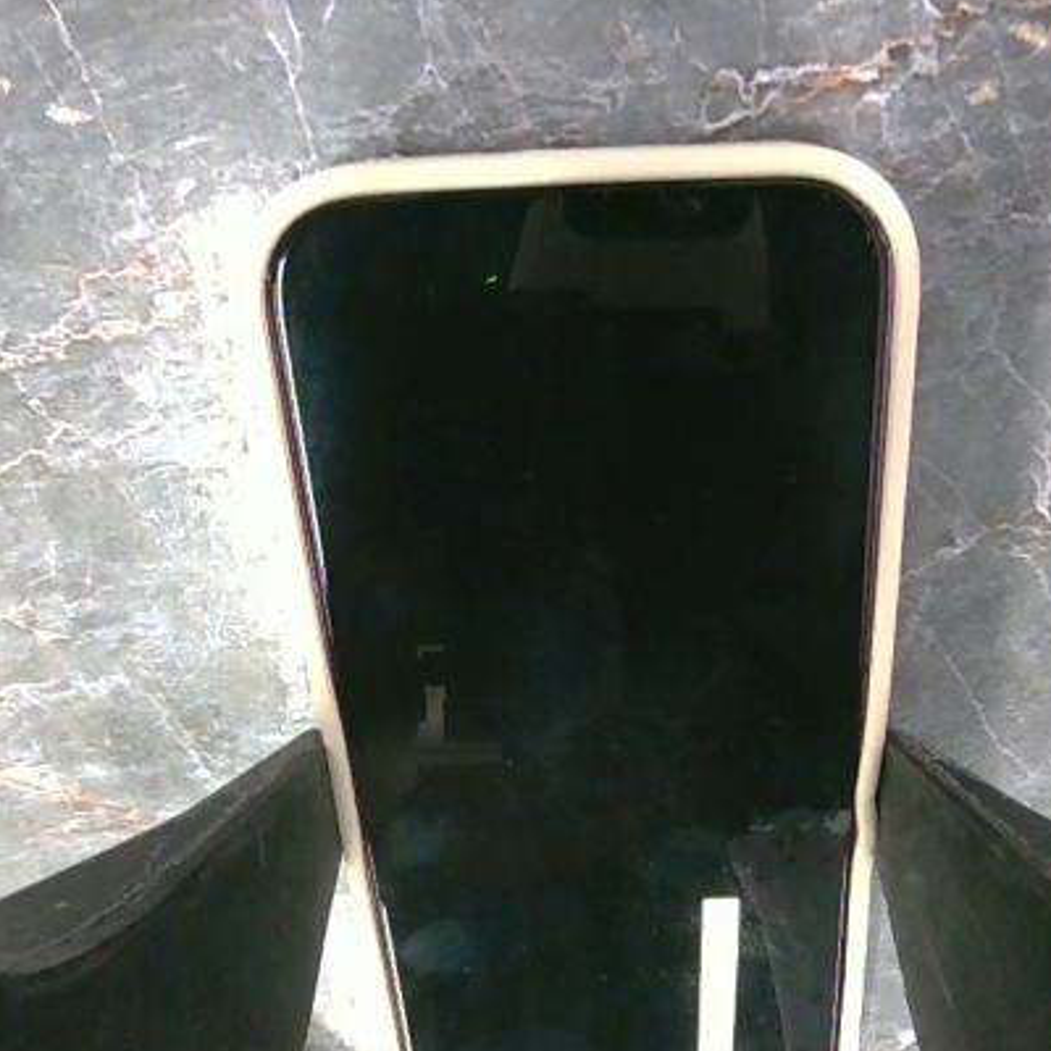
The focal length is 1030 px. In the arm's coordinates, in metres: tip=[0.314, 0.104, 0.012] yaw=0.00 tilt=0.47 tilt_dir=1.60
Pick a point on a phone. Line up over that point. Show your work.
Phone: pixel (589, 584)
Going straight down, the gripper lands at: (610, 755)
Error right in the image ≈ -0.002 m
Error up in the image ≈ 0.029 m
Image right, in the arm's axes = (cos(yaw), sin(yaw)) = (cos(0.00), sin(0.00)) = (1.000, 0.000)
Image up, in the arm's axes = (-sin(yaw), cos(yaw)) = (0.000, 1.000)
Move = error right × image right + error up × image up = -0.002 × (1.000, 0.000) + 0.029 × (0.000, 1.000) = (-0.002, 0.029) m
Target = tip + move = (0.314, 0.104) + (-0.002, 0.029) = (0.312, 0.133) m
Distance to move = √((-0.002)² + 0.029²) = 0.029 m
Lined up before the move (within 0.02 m)? 0.029 ≥ 0.02, so no
